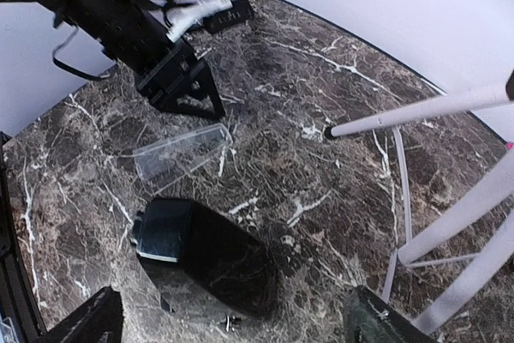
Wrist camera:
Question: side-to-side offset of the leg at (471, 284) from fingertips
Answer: right: 11.3 centimetres

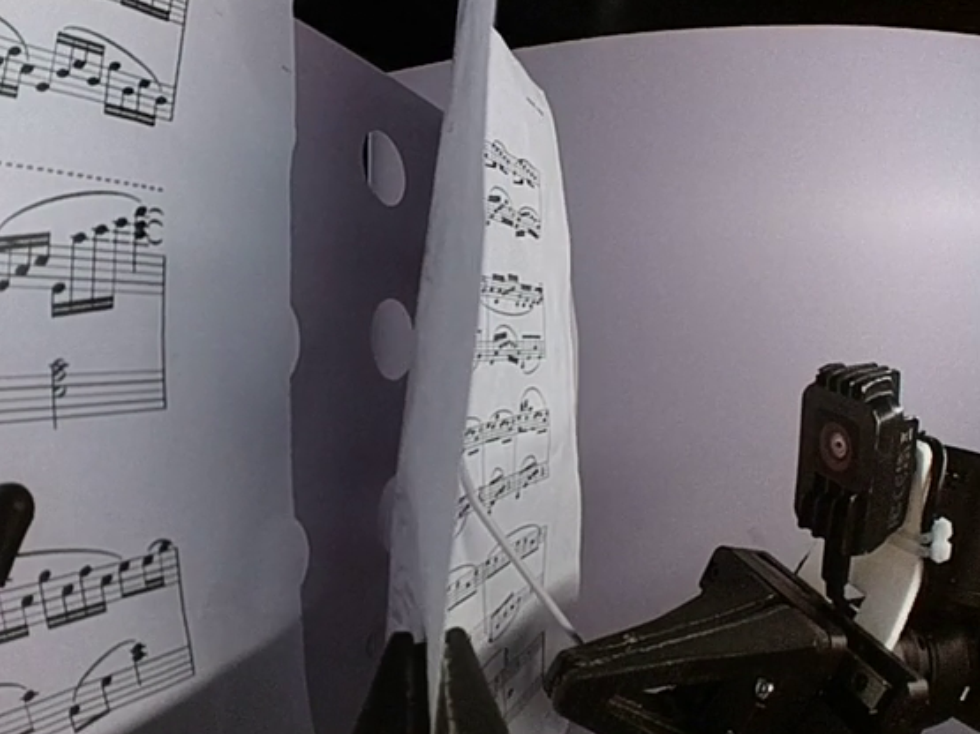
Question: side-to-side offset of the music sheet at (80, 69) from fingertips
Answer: left: 5.2 centimetres

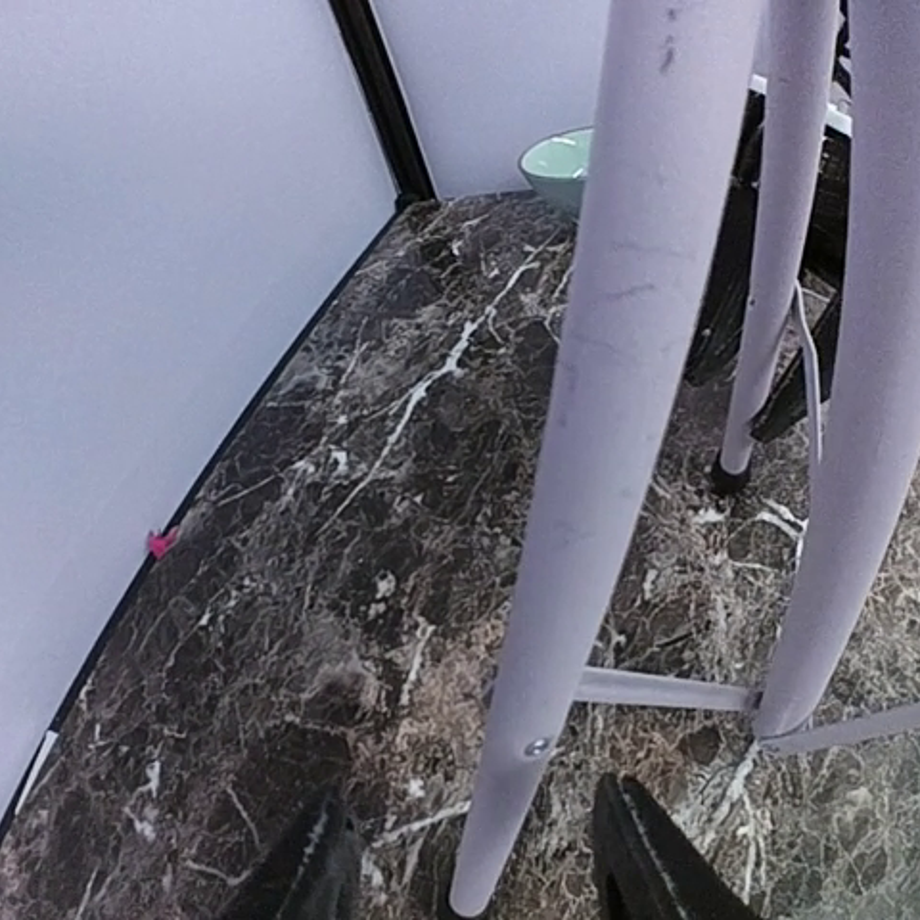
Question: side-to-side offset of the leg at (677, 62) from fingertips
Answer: right: 1.7 centimetres

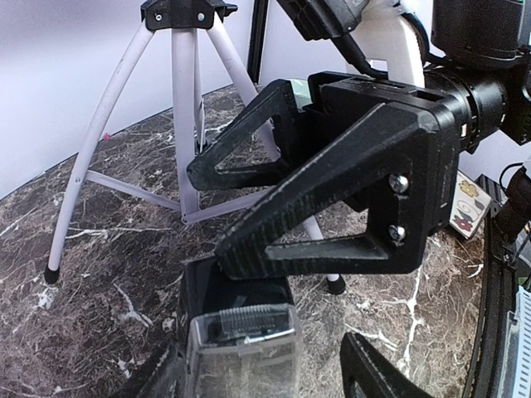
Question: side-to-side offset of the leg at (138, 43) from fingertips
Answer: left: 9.1 centimetres

